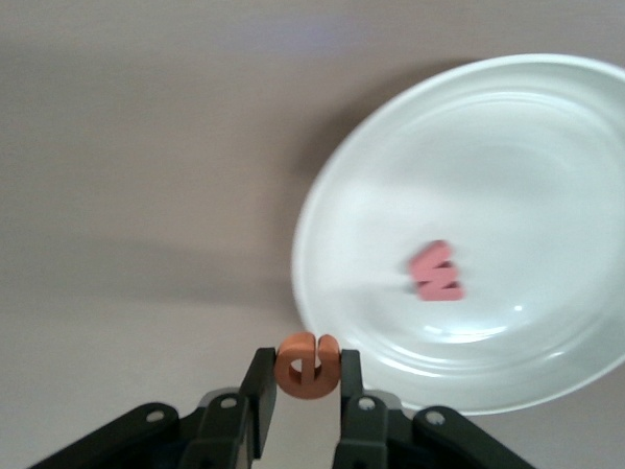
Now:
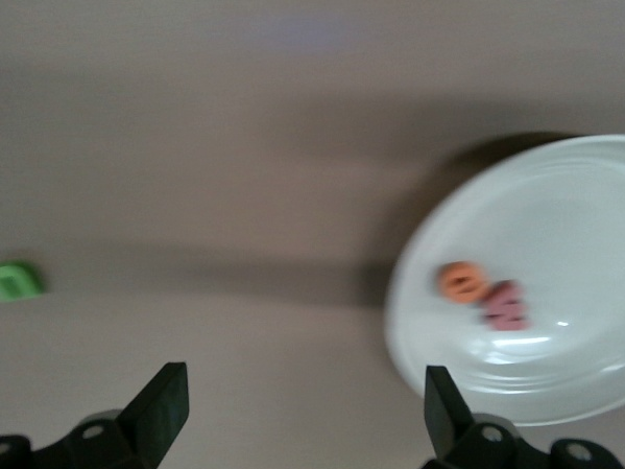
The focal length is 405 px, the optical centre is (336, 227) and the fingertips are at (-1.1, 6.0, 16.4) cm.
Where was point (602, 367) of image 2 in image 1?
[546, 352]
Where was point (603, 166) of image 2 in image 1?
[541, 102]
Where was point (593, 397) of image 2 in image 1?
[534, 386]
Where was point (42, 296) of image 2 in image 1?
out of view
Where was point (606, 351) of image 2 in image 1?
[551, 333]
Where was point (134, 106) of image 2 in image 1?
out of view
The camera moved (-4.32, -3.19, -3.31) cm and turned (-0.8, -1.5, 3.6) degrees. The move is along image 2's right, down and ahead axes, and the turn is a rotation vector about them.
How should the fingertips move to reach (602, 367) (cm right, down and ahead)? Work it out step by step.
Same point in image 1: (546, 352)
Lens distortion: small
Corrected for the turn = (546, 352) rotated by (0.8, 1.5, -3.6) degrees = (566, 334)
Parallax in x = 566 - 602 = -36 px
Pixels from centre = 566 - 336 = 230 px
Depth = (focal length * move right - pixels from centre * move ahead) / parallax = (405 * (-4.32) - 230 * (-3.31)) / (-36) = (-1749.6 - (-761.3)) / (-36) = -988.3 / (-36) = 27.5 cm
Right of the camera ≈ 18.3 cm
Down from the camera ≈ 9.6 cm
Offset = (right, down, depth) - fingertips = (18.3, 9.6, 27.5) - (-1.1, 6.0, 16.4) = (19.4, 3.6, 11.1) cm
Would the fingertips close on that exact spot? no
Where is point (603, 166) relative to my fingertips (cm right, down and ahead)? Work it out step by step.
Same point in image 1: (541, 102)
Lens distortion: small
Corrected for the turn = (541, 102) rotated by (0.8, 1.5, -3.6) degrees = (547, 81)
Parallax in y = 81 - 166 = -85 px
Pixels from centre = 81 - 227 = -146 px
Depth = (focal length * move down - pixels from centre * move ahead) / parallax = (405 * (-3.19) - (-146) * (-3.31)) / (-85) = (-1291.95 - 483.26) / (-85) = -1775.21 / (-85) = 20.9 cm
Right of the camera ≈ 14.0 cm
Down from the camera ≈ -3.2 cm
Offset = (right, down, depth) - fingertips = (14.0, -3.2, 20.9) - (-1.1, 6.0, 16.4) = (15.1, -9.2, 4.5) cm
Would the fingertips close on that exact spot? no
